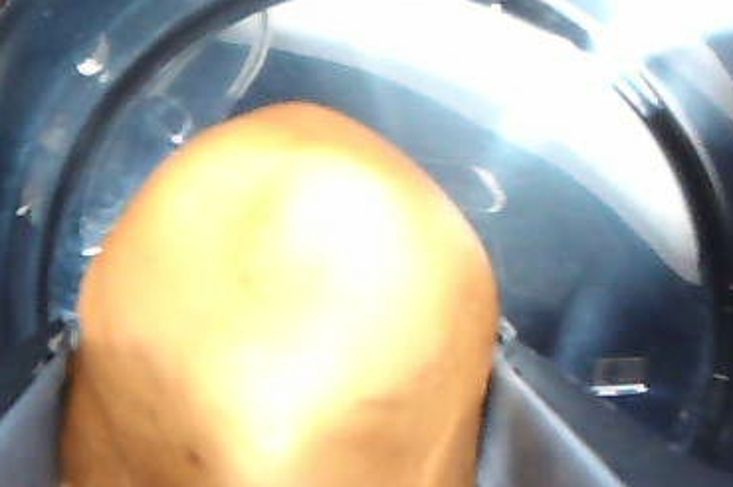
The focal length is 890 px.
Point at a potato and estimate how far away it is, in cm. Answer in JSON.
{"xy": [280, 353], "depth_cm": 9.6}
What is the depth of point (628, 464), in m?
0.092
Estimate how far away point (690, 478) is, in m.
0.089
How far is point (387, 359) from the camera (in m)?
0.099
